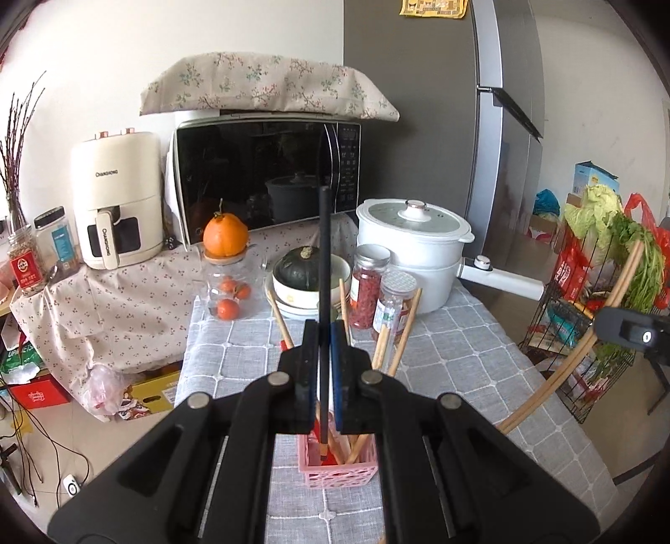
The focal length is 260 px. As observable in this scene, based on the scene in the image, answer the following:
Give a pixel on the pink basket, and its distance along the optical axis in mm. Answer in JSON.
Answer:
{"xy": [338, 472], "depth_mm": 171}

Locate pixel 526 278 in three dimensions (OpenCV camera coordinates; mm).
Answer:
(414, 32, 405)

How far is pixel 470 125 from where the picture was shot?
0.505m

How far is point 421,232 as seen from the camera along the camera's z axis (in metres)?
0.399

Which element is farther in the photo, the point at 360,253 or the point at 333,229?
the point at 333,229

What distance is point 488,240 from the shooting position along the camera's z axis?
1.949ft

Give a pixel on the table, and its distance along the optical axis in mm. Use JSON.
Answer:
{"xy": [460, 356], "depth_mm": 381}

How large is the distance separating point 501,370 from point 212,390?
0.467m

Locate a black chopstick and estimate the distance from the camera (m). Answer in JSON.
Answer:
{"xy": [324, 260], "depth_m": 0.125}

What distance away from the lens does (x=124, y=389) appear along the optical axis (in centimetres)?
41.1

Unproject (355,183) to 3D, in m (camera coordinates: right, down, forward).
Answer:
(0.083, -0.211, 0.652)

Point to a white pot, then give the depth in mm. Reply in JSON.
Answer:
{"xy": [412, 247], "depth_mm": 405}

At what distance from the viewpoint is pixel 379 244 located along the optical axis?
435 millimetres

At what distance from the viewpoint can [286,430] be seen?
6.5cm

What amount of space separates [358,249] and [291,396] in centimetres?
35.1

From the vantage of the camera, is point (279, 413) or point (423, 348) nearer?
point (279, 413)

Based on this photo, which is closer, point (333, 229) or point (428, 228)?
point (428, 228)

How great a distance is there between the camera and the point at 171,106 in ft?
1.002

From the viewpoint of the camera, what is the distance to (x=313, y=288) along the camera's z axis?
1.476 feet

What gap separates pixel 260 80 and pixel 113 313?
58.7 centimetres

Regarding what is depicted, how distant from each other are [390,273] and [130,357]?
0.593 meters
